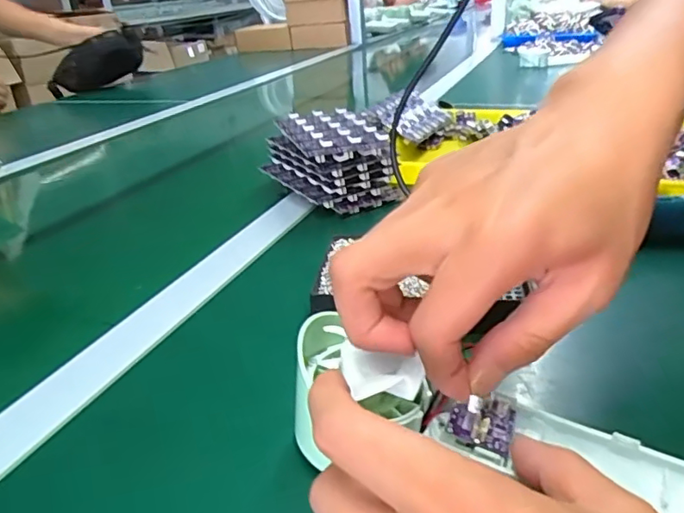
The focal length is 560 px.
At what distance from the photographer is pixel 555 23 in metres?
1.406

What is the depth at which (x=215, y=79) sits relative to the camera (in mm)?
1664

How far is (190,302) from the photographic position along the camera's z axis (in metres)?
0.396

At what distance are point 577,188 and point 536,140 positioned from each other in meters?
0.032

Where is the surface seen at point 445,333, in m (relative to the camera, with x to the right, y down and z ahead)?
(0.039, 0.029, 0.208)

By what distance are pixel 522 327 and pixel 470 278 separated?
0.117 feet

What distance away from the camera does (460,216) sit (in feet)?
0.681

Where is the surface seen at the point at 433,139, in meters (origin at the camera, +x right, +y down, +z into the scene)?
(0.112, -0.144, 0.688)

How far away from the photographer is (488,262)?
0.647 feet

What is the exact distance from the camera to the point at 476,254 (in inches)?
7.84

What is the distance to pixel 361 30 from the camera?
1.658m

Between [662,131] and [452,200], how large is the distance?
8.8cm

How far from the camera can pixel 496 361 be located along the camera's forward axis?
220mm

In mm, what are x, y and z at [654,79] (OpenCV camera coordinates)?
(131, -74, 235)

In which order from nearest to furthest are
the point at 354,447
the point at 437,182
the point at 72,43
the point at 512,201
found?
the point at 354,447 < the point at 512,201 < the point at 437,182 < the point at 72,43

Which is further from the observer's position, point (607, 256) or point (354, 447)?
point (607, 256)

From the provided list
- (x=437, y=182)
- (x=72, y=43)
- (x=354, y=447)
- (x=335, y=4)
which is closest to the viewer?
(x=354, y=447)

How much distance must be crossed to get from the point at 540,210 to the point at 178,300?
0.277m

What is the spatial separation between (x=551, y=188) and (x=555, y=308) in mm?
47

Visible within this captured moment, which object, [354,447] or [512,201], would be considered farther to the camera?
[512,201]

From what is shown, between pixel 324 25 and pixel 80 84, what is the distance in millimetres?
738

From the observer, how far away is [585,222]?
0.201m

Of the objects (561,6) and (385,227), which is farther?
(561,6)
